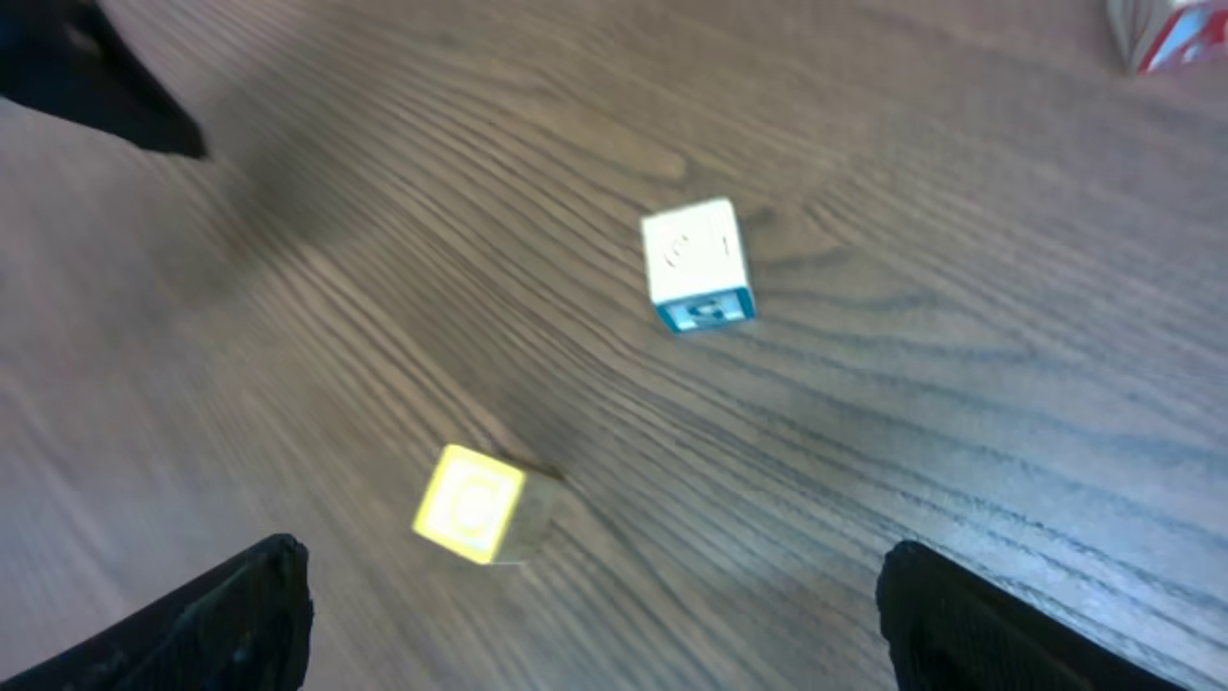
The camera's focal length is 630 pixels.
How much jaw opening does the white-and-blue cube near (695, 265) require? Round it.

0.03 m.

I'm wondering how far the yellow cube near (471, 503) is from the white-and-blue cube near (695, 265). Round it.

0.10 m.

Could you tell me the width of the yellow cube near (471, 503)? Round it.

0.04 m.

